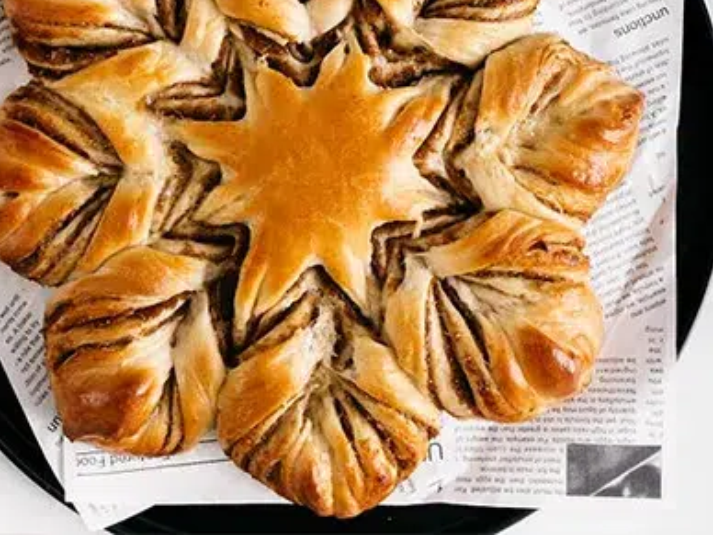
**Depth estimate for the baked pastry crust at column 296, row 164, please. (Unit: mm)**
Depth: 785 mm.

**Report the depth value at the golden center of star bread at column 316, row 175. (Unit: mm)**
Looks like 785 mm.

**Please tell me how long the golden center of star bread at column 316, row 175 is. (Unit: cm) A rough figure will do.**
It measures roughly 12 cm.

